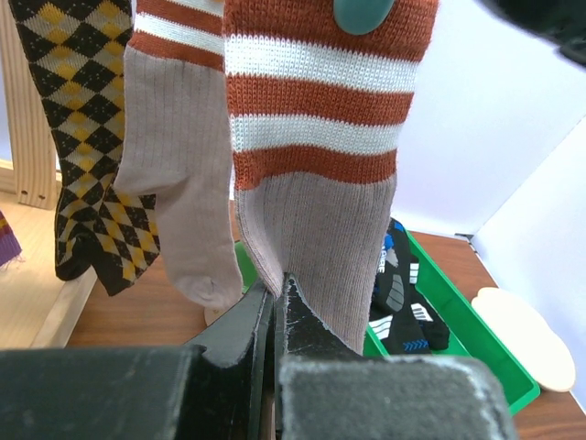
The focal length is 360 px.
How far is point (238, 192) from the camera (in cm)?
11.3
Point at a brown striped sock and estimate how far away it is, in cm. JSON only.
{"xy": [320, 95], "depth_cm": 11.0}
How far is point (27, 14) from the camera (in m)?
0.230
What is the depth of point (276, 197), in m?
0.125
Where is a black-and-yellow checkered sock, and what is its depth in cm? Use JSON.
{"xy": [74, 40], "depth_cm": 24.3}
